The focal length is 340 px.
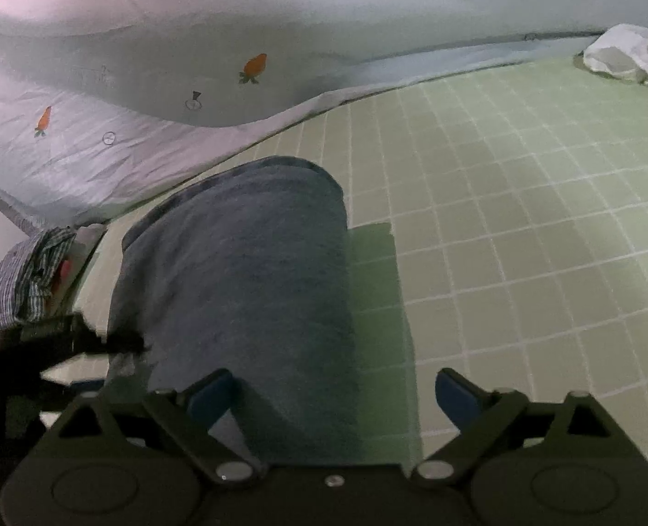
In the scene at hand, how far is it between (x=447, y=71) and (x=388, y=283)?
0.382 meters

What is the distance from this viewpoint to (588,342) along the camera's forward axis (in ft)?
0.520

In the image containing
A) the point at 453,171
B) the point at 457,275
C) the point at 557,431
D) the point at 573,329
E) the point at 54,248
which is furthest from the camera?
the point at 54,248

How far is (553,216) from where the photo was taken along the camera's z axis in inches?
8.85

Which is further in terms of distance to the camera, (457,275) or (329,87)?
(329,87)

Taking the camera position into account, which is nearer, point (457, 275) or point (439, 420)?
point (439, 420)

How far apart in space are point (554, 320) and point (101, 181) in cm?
74.2

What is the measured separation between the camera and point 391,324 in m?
0.227

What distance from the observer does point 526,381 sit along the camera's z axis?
164mm

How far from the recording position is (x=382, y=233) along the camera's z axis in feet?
0.936

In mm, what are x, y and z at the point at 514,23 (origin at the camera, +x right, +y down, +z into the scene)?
(276, -367, 361)

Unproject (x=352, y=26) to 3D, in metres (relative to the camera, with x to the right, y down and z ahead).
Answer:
(0.035, -0.334, 0.400)

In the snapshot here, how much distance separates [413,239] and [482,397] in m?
0.194

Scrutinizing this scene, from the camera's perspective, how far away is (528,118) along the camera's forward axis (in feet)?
1.022

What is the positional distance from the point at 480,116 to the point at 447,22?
17.8 cm

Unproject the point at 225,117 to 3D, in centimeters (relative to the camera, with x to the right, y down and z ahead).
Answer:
(-16.8, -24.9, 53.5)

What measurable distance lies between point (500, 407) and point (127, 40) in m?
0.625

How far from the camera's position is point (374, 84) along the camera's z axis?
46.9cm

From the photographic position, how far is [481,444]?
0.190 feet

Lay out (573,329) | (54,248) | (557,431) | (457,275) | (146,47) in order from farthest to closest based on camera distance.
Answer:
(54,248) > (146,47) > (457,275) > (573,329) > (557,431)

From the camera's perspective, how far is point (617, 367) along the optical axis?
0.140 metres

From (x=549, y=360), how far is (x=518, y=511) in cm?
16.5

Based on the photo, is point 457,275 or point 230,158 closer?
point 457,275
